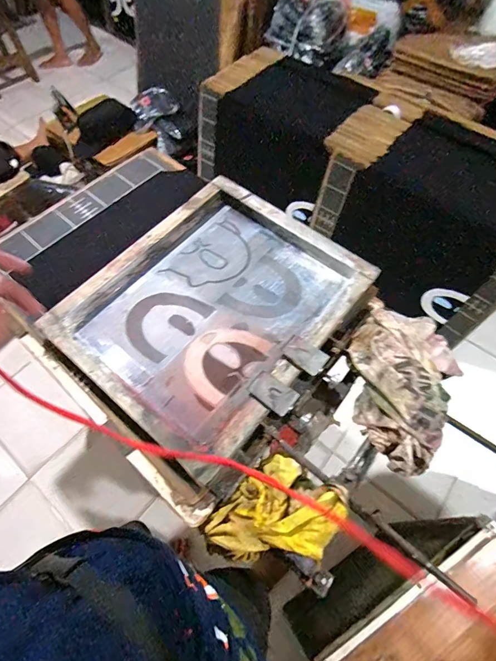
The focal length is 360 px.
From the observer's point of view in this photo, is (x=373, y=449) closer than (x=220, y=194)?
Yes

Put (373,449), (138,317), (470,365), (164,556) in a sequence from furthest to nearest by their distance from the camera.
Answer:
(470,365) → (138,317) → (373,449) → (164,556)

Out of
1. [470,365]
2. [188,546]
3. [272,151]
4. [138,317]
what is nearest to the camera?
[138,317]

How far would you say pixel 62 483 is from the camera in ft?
4.182

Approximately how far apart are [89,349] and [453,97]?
1.719 meters

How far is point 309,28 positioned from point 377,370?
1760mm

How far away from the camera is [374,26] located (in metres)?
1.606

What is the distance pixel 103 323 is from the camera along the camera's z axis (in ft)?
2.526

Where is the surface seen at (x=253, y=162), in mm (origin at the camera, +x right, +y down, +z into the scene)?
(27, -879, 1877)

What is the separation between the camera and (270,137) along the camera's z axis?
5.967 ft

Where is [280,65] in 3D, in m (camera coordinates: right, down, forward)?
(0.146, -1.189, 1.614)

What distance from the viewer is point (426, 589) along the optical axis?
70.8 centimetres

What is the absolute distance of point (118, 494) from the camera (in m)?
1.269

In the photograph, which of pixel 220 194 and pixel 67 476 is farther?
pixel 67 476

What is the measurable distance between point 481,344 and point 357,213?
2.615 feet

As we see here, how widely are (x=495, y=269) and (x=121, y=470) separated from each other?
1.473 meters

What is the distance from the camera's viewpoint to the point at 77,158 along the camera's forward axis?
190.6cm

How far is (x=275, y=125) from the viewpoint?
5.820 feet

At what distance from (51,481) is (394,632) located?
3.744 feet

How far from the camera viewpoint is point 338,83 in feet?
5.490

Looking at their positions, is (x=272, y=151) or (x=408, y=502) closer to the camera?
(x=408, y=502)

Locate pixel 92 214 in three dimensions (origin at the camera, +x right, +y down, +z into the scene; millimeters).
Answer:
(-414, -309, 941)

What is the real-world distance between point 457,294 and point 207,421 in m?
1.144
